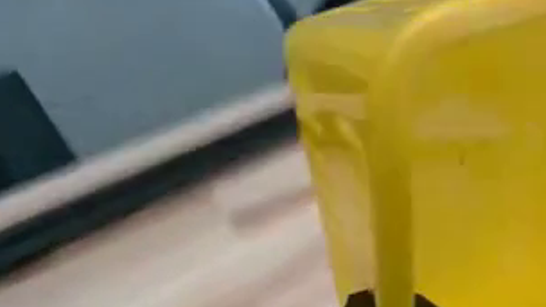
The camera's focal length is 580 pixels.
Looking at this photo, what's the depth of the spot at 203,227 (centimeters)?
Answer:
It's roughly 40.0 cm from the lens.
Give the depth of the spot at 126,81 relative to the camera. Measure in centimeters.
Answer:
145.9 cm.
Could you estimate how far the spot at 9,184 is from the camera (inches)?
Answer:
Depth: 26.2 in.
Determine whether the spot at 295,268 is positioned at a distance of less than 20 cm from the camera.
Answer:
nope
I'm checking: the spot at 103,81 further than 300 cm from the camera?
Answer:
nope
